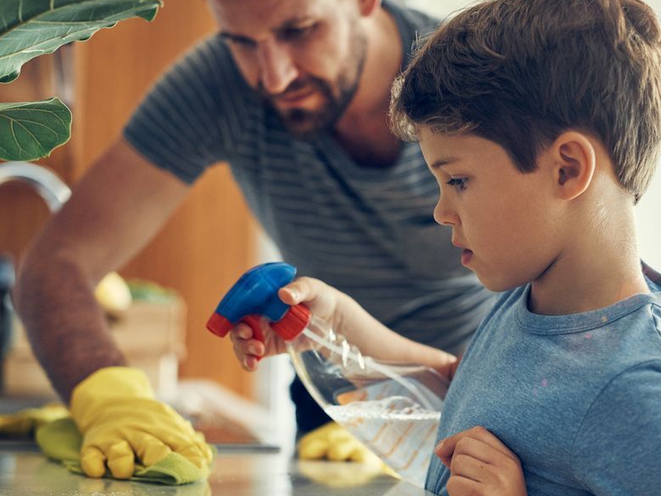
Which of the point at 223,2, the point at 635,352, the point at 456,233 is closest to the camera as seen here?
the point at 635,352

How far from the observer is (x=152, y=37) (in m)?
3.33

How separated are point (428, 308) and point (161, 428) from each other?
0.63m

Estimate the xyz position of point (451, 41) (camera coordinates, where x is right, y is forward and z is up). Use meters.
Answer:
(0.11, 0.83, 0.18)

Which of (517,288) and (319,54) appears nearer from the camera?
(517,288)

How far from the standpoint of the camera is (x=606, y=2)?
2.57 ft

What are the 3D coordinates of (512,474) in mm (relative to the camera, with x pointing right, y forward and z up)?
(134, 700, -166)

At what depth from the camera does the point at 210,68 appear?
1.44m

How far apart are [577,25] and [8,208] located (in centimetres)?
264

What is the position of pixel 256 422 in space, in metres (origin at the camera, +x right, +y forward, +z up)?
(-0.15, 2.02, -0.37)

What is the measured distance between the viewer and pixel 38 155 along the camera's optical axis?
77cm

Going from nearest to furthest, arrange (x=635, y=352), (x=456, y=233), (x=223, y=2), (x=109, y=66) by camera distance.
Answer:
(x=635, y=352) → (x=456, y=233) → (x=223, y=2) → (x=109, y=66)

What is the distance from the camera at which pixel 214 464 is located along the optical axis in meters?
1.00

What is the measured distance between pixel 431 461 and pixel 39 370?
1.76 metres

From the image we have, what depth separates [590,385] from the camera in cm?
68

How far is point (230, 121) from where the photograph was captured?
1.45 meters

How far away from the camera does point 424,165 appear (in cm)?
138

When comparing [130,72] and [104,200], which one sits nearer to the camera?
[104,200]

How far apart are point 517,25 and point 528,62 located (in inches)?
1.5

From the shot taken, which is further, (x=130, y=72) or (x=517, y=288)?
(x=130, y=72)

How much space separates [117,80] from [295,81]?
84.0 inches

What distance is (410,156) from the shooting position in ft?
4.52

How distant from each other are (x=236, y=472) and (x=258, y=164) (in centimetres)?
64
